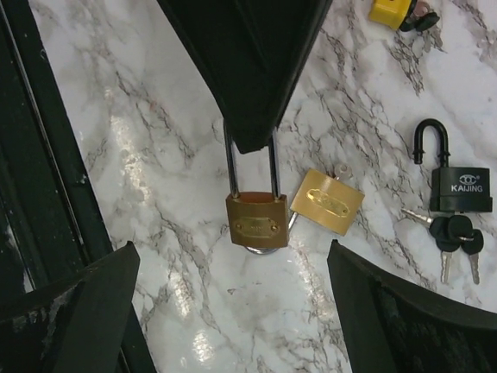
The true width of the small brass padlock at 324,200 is 66mm.
